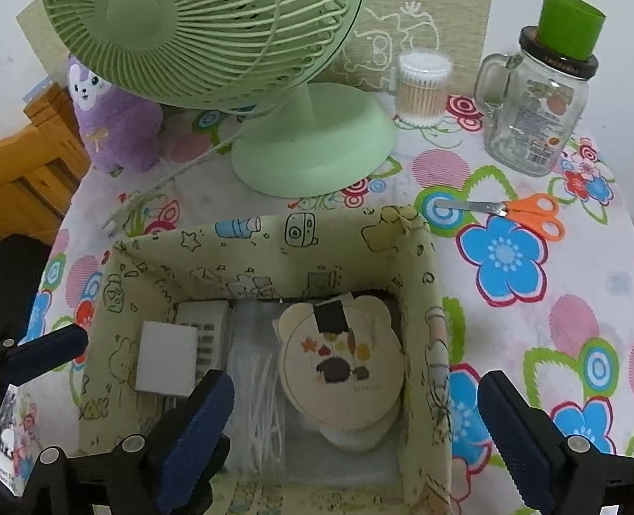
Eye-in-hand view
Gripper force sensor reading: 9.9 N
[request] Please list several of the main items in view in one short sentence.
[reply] The view includes a green fan, a purple plush toy, a glass jar with a handle, and a patterned fabric bin.
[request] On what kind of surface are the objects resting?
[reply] A colorful floral-patterned cloth
[request] Depth reading at the fabric bin at x=420, y=303 in cm?
[reply] 15.0
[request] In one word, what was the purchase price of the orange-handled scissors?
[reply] Unknown
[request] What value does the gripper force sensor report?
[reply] 9.9 N
